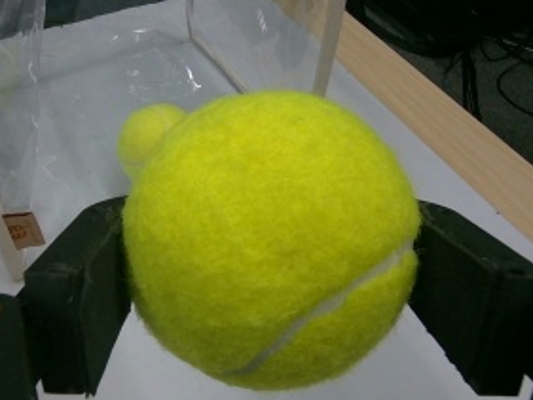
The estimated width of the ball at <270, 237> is 5.9cm.
